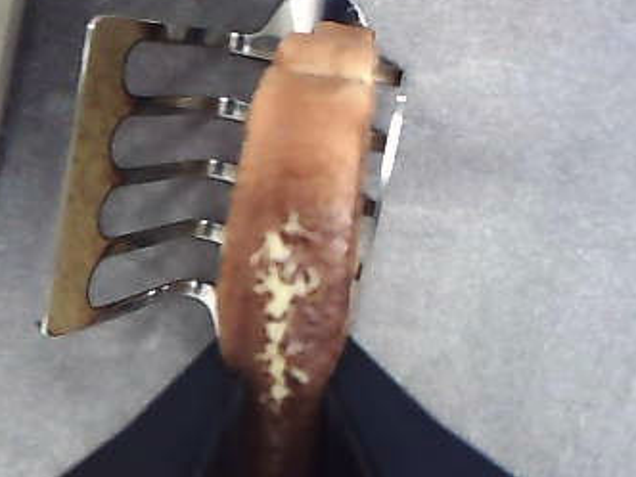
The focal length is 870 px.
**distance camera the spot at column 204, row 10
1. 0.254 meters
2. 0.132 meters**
1

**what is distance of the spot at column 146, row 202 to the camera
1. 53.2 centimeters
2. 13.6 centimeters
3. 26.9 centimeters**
3

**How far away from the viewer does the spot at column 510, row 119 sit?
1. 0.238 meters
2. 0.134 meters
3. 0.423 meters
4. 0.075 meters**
1

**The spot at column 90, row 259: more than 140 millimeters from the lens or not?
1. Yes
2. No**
1

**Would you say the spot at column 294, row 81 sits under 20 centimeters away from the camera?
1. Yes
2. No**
1

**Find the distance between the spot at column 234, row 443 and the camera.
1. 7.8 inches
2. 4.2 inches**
2

